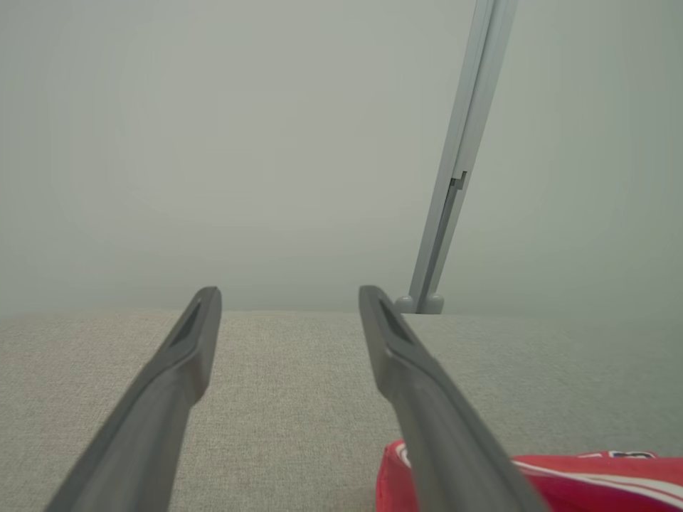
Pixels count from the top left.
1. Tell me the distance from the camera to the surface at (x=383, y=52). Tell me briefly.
Estimated at 22.8 inches.
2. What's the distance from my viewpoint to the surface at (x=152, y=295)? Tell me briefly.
I'd say 25.5 inches.
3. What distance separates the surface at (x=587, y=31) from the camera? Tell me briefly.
25.0 inches.
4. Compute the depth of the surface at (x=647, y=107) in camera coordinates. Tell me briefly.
Estimated at 27.8 inches.
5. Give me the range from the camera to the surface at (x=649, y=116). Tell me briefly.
I'd estimate 28.1 inches.
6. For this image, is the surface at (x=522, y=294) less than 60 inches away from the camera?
yes
